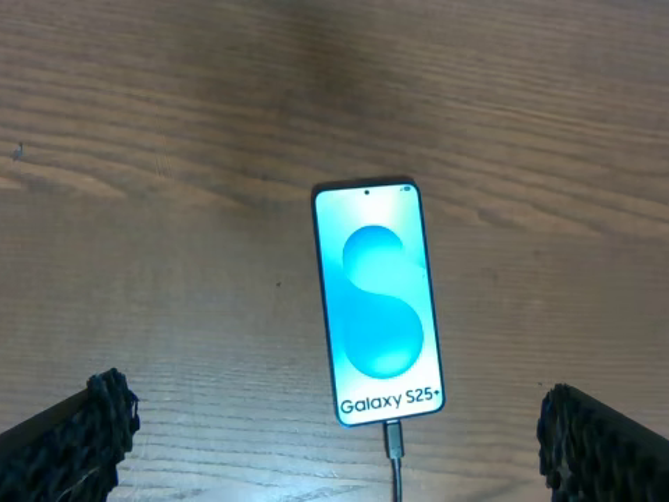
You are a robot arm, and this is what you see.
is the phone located at (386, 378) on the gripper's right side
Yes or no? Answer: Yes
